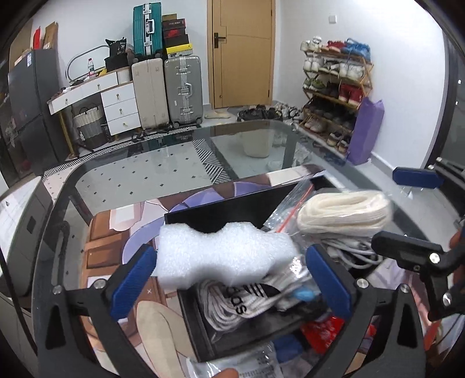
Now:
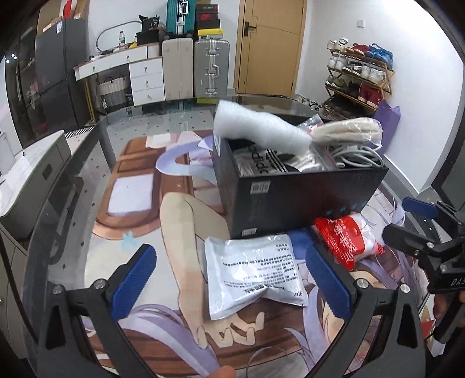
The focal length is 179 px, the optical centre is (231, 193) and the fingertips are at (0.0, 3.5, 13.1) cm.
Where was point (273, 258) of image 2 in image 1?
[255, 371]
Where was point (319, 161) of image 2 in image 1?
[307, 267]
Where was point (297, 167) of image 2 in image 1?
[277, 284]
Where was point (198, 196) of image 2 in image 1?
[171, 306]
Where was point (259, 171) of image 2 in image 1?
[236, 308]
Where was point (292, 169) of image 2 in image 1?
[270, 290]
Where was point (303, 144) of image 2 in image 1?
[284, 264]
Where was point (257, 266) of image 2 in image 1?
out of view
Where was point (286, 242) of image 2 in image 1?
[268, 353]
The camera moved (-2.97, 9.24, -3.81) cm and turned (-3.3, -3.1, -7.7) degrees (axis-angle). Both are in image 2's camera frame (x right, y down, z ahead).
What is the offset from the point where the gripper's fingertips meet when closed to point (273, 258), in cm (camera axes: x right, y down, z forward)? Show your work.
Same point in image 1: (255, 371)
Lens distortion: too large to triangulate
Depth by eye ≈ 13.9 cm
Right of the camera ≈ 3.5 cm
Down from the camera ≈ 5.4 cm
From the fingertips = (right, down, depth) - fingertips = (3.5, 5.4, 13.9) - (0.0, 3.5, 13.1) = (3.5, 1.9, 0.8) cm
Would closing now pinch that exact spot? no
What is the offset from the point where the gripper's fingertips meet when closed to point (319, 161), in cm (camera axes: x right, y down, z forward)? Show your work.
Same point in image 1: (307, 267)
Lens distortion: too large to triangulate
Depth by eye ≈ 16.9 cm
Right of the camera ≈ 9.2 cm
Down from the camera ≈ -3.4 cm
From the fingertips = (right, down, depth) - fingertips = (9.2, -3.4, 16.9) - (0.0, 3.5, 13.1) = (9.2, -6.9, 3.8) cm
Would closing now pinch that exact spot? no
